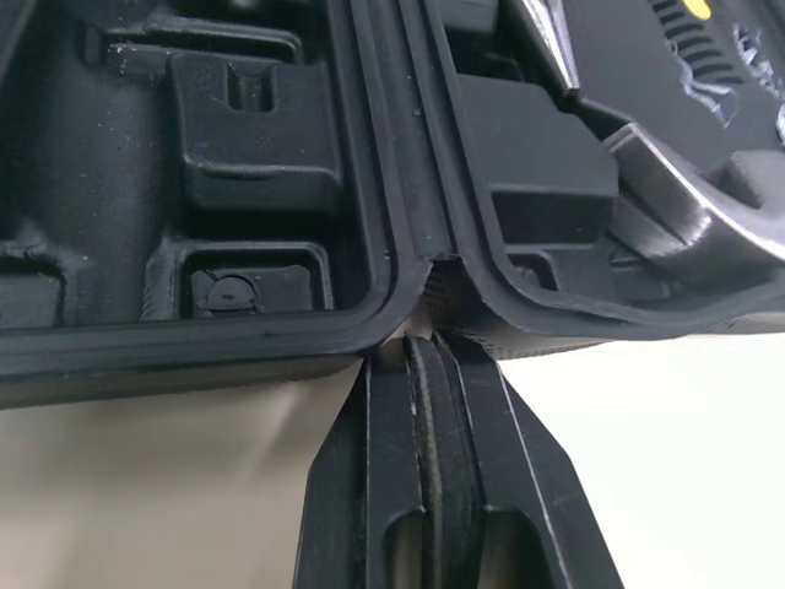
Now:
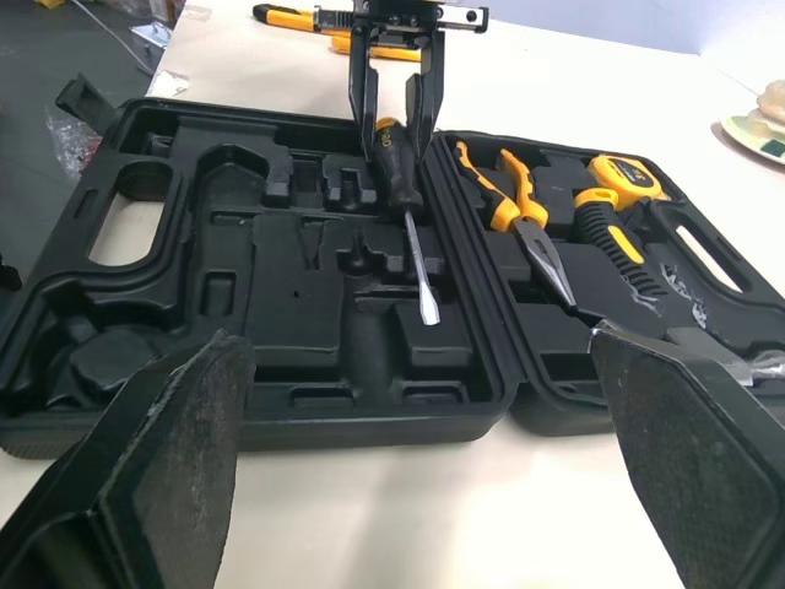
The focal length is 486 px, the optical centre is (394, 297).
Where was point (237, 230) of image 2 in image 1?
out of view
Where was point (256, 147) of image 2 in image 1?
out of view
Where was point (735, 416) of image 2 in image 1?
on the gripper
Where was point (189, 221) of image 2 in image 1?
out of view
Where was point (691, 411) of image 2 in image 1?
on the gripper
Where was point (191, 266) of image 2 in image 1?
out of view
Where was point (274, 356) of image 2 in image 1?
out of view
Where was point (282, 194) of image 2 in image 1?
out of view
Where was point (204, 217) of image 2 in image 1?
out of view
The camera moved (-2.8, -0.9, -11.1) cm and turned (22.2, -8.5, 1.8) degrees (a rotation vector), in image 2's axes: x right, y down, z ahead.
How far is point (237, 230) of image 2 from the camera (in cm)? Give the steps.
In image 1: out of view, so can't triangulate
Estimated depth: about 25.1 cm
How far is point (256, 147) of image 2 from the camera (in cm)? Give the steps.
In image 1: out of view, so can't triangulate
Estimated depth: about 29.4 cm
